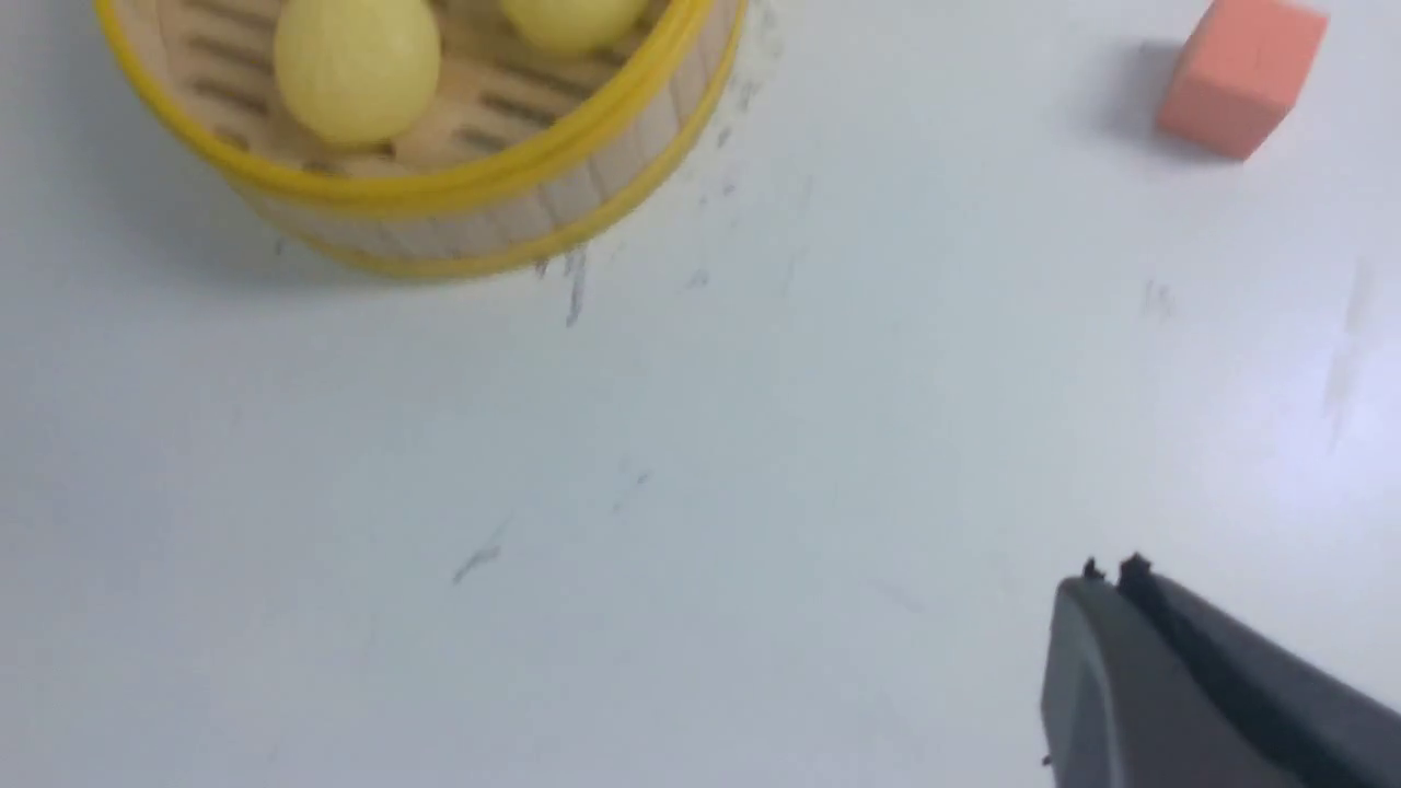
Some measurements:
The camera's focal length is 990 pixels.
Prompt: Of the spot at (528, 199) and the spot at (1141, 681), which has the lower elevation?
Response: the spot at (528, 199)

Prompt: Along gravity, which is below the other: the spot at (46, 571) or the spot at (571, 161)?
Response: the spot at (46, 571)

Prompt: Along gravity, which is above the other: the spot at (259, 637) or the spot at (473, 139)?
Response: the spot at (473, 139)

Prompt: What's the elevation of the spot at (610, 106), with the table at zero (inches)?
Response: 2.6 inches

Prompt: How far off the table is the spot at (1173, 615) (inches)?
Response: 9.2 inches

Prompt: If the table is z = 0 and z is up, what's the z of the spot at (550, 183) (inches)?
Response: 2.0 inches

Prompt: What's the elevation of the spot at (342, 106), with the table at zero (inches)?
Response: 2.3 inches

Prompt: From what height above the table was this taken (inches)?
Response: 13.3 inches

